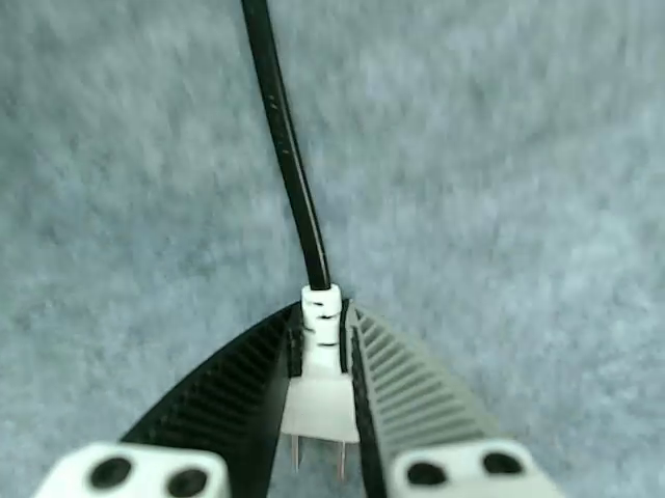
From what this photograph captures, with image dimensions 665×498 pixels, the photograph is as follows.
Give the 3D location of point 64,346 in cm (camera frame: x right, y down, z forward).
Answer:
(-7.8, 3.1, 14.3)

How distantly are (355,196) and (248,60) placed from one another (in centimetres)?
4.1

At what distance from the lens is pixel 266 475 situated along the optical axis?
0.099m

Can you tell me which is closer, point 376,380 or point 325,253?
point 376,380

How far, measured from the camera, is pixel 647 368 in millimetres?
135

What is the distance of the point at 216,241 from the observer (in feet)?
0.421

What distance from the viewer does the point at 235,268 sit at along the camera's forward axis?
0.433 ft

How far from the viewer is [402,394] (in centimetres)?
9.4

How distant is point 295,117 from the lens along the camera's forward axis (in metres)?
0.111

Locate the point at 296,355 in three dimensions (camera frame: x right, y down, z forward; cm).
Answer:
(-0.7, 2.9, 12.3)

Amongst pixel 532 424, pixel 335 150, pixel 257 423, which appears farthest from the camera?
pixel 532 424

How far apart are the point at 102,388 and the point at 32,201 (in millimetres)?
62

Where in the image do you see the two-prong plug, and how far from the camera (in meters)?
(319,403), 0.136 meters

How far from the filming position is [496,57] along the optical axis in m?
0.104

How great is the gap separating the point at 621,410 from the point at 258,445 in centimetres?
11.4

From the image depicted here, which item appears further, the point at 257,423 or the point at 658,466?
the point at 658,466

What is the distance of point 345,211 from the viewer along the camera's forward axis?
12.0cm

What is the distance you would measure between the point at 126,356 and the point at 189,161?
0.066m
